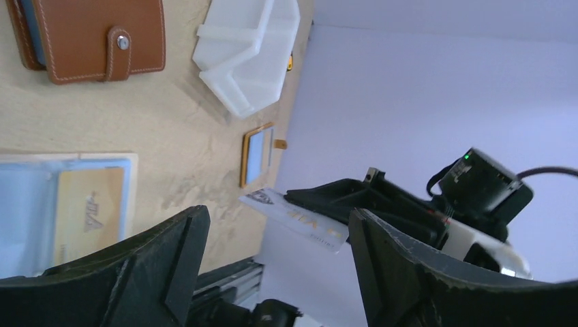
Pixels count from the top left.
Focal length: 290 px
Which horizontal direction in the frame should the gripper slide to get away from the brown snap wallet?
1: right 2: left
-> 1
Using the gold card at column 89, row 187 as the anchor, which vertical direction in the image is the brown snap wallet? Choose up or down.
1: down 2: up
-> 2
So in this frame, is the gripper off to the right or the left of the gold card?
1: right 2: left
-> 1
